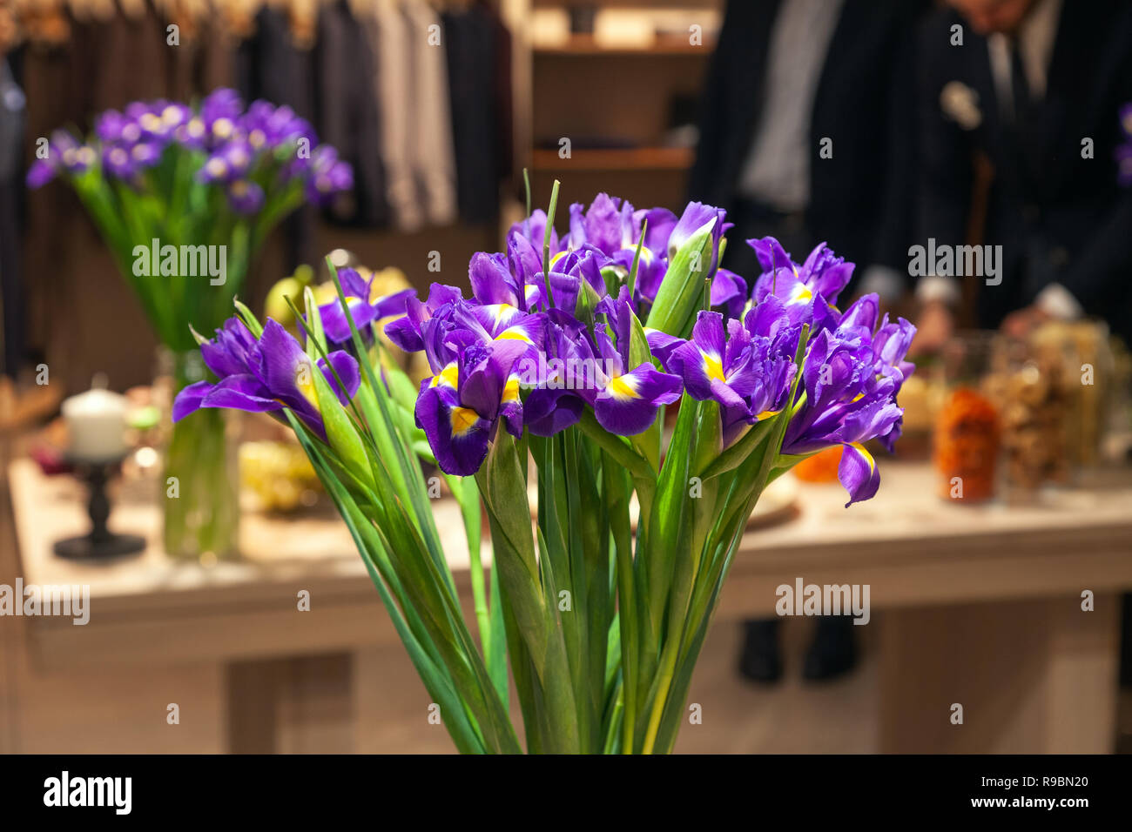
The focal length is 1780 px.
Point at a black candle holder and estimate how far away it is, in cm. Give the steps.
Position in the image: (98, 518)
Edge pixels: (97, 462), (98, 560)
Apparent span = √((98 − 97)² + (560 − 462)²) = 98 px
True span ≈ 11.1 cm
Depth = focal length × true span ÷ apparent span = 1780 × 11.1 ÷ 98 = 201.6 cm
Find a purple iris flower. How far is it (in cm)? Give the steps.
Position in the image: (852, 394)
Edge pixels: (848, 503), (871, 297)
Apparent span = √((871 − 848)² + (503 − 297)²) = 207 px
True span ≈ 13.5 cm
Depth = focal length × true span ÷ apparent span = 1780 × 13.5 ÷ 207 = 116.1 cm
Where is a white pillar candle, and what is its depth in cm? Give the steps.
Position in the image: (97, 425)
Edge pixels: (94, 388), (98, 461)
Apparent span = √((98 − 94)² + (461 − 388)²) = 73 px
True span ≈ 8.4 cm
Depth = focal length × true span ÷ apparent span = 1780 × 8.4 ÷ 73 = 204.8 cm
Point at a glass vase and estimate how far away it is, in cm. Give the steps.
Position in the image: (199, 474)
Edge pixels: (191, 352), (206, 563)
Apparent span = √((206 − 191)² + (563 − 352)²) = 212 px
True span ≈ 23.6 cm
Depth = focal length × true span ÷ apparent span = 1780 × 23.6 ÷ 212 = 198.2 cm
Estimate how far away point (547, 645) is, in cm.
117.7
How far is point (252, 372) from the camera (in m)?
1.183
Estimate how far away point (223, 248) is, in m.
1.972
